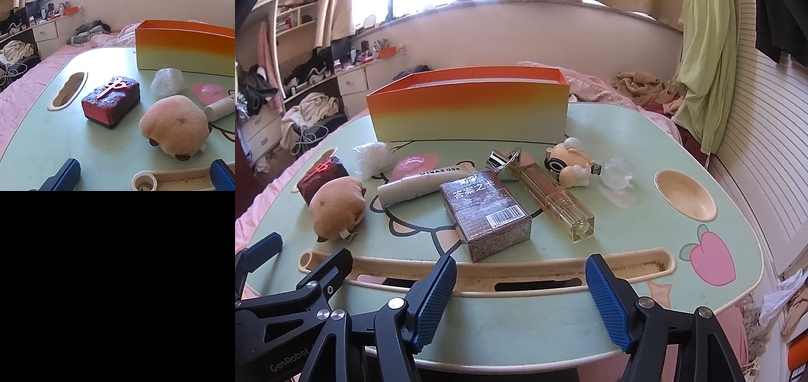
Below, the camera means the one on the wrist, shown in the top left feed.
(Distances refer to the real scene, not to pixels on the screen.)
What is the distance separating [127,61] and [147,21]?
0.360 ft

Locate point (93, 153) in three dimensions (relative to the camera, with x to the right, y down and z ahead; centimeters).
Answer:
(-2.2, 4.9, 12.7)

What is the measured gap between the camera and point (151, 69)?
245 millimetres

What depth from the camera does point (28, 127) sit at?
171 mm

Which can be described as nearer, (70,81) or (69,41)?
(70,81)

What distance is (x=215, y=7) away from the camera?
94.9 centimetres

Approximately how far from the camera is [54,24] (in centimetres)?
126.1

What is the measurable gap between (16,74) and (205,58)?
5.313 ft

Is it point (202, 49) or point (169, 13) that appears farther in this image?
point (169, 13)

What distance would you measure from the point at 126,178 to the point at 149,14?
1448mm

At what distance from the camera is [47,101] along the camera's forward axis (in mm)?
211

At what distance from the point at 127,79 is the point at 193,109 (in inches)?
3.30

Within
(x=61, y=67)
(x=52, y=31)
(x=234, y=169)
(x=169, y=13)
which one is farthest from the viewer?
(x=52, y=31)

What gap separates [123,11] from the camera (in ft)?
4.439

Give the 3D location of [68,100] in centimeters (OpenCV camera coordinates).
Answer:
(-6.9, 0.5, 20.9)

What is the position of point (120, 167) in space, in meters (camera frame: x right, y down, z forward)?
(0.001, 0.056, 0.111)

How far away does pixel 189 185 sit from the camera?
0.090m

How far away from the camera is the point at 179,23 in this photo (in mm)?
289

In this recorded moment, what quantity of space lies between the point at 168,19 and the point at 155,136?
139.0 cm

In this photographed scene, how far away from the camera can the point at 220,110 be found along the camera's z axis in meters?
0.126

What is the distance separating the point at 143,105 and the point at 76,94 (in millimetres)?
95

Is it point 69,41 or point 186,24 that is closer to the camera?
point 186,24

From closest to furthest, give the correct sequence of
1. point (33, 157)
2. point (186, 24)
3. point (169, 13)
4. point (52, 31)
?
point (33, 157) < point (186, 24) < point (169, 13) < point (52, 31)
